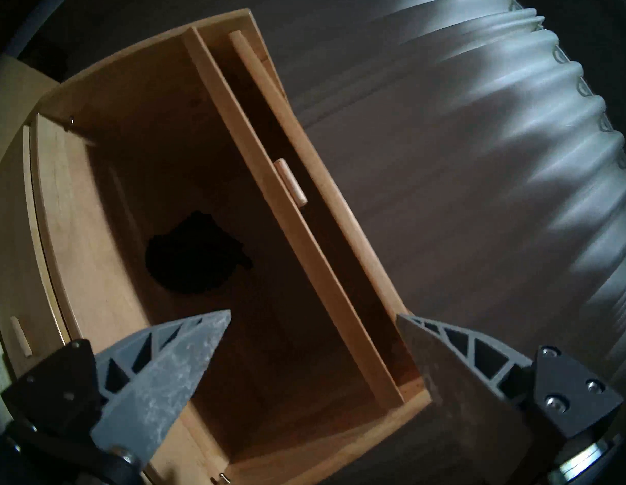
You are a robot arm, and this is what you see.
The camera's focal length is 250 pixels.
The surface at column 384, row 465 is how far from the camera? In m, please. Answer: 0.865
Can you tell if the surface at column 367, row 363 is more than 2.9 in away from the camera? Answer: Yes
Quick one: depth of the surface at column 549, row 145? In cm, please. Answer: 98.3
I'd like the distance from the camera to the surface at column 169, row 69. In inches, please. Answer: 9.0
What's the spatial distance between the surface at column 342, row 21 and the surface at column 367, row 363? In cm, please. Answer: 145.9
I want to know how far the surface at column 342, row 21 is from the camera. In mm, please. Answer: 1056
